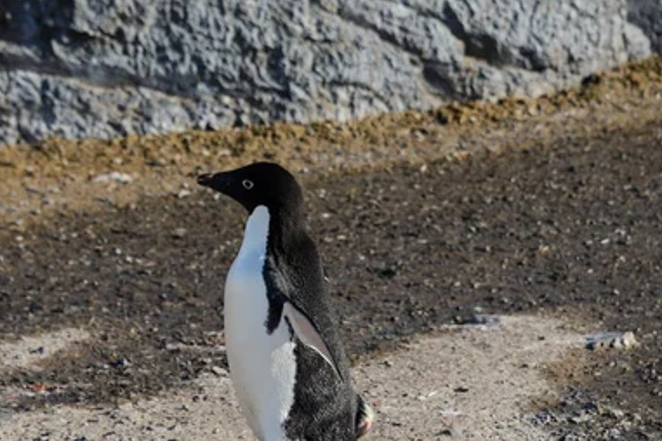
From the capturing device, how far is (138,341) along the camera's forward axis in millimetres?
13313

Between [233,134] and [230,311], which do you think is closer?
[230,311]

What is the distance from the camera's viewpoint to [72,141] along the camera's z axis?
1909cm

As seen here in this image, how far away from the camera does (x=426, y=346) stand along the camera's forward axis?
12.9 metres

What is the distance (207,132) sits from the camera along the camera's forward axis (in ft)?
63.2

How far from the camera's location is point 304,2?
19.4 metres

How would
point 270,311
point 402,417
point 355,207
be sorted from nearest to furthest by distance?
point 270,311 < point 402,417 < point 355,207

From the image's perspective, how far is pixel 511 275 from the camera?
1516cm

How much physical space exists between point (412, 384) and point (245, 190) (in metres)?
2.55

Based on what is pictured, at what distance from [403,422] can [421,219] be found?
5.94m

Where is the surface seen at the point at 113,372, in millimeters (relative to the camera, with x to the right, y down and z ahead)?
(-881, 617, 12389)

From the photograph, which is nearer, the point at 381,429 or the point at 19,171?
the point at 381,429

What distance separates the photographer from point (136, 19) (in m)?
19.1

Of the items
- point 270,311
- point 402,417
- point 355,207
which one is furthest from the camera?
point 355,207

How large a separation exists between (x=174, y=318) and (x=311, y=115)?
18.7 ft

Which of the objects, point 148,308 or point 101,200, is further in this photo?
point 101,200

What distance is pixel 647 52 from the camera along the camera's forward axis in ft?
68.4

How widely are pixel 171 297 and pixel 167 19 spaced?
4.81m

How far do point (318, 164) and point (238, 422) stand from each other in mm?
7702

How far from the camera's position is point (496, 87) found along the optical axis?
20.2 meters

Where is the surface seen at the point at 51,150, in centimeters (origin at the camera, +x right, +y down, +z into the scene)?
(-173, -44, 1890)

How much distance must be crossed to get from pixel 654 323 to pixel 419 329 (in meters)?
1.05

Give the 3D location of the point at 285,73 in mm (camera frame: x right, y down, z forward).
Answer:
(-287, -933, 19437)
